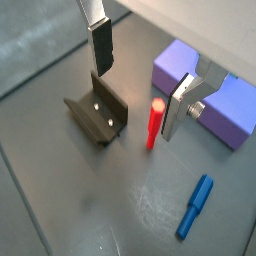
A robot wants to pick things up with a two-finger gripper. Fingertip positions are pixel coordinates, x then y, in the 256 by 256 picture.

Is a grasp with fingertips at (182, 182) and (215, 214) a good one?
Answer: Yes

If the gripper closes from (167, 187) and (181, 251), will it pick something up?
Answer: No

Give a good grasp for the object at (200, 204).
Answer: [[183, 195], [204, 218]]

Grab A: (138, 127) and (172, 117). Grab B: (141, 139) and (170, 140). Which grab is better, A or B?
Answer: A

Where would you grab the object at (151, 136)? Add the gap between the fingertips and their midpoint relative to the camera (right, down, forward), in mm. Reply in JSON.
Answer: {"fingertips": [[143, 120], [166, 120]], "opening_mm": 42, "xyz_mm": [54, -10, 282]}

